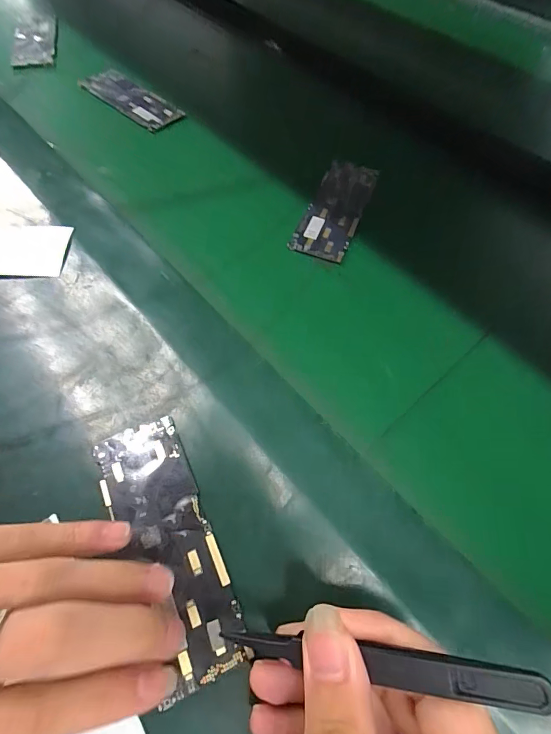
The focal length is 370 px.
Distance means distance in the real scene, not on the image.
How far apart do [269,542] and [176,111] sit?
40.0cm

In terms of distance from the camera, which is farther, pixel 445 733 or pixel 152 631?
pixel 152 631

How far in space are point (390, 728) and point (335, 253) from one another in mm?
273

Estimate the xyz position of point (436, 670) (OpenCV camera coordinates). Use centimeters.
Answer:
(5.2, 9.7, 11.9)

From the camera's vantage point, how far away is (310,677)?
0.406ft

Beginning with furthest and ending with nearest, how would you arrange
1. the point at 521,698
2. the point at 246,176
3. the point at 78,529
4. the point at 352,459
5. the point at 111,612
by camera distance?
the point at 246,176, the point at 352,459, the point at 78,529, the point at 111,612, the point at 521,698

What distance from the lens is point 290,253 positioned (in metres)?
0.298

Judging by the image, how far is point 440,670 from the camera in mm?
119

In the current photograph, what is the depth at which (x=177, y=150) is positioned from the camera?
372 mm

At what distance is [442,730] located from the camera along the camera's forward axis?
0.112m

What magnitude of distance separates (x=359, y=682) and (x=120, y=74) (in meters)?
0.529

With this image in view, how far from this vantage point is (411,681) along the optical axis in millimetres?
121

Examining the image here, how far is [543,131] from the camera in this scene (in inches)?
21.62

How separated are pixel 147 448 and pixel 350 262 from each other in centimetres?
19.8

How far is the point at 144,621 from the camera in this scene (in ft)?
0.466

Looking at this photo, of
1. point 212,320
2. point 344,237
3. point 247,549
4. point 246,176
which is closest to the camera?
point 247,549

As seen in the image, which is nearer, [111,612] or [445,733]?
[445,733]

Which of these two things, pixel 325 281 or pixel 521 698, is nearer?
pixel 521 698

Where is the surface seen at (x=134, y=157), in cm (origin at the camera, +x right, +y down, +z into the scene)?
(-14.7, -21.9, 39.1)

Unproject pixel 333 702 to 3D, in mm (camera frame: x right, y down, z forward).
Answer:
(18, 106, 118)

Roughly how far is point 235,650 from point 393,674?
76 mm

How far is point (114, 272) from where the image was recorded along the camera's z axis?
277mm

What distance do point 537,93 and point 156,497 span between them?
0.672m
